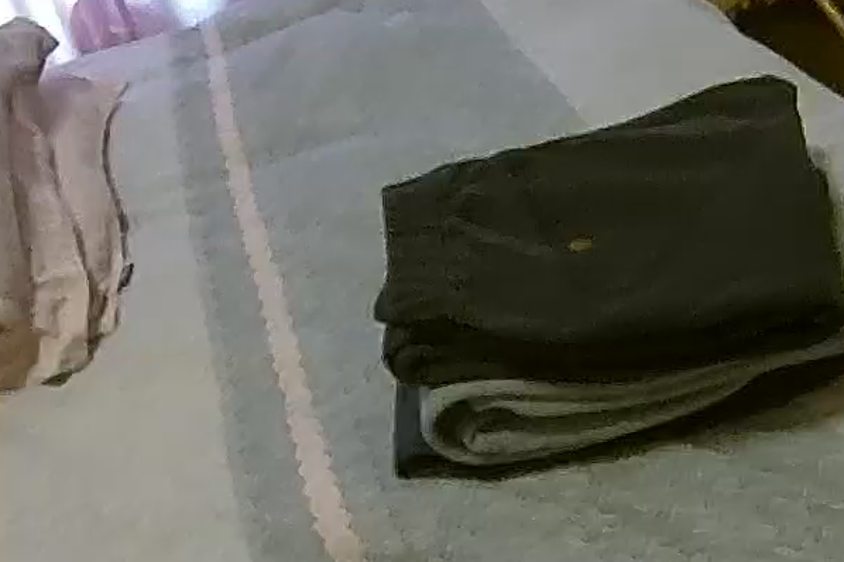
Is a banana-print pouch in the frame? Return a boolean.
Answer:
False
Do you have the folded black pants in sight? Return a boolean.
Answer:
True
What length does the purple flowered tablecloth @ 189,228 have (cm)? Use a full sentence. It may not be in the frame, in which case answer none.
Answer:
none
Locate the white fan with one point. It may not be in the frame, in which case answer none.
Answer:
none
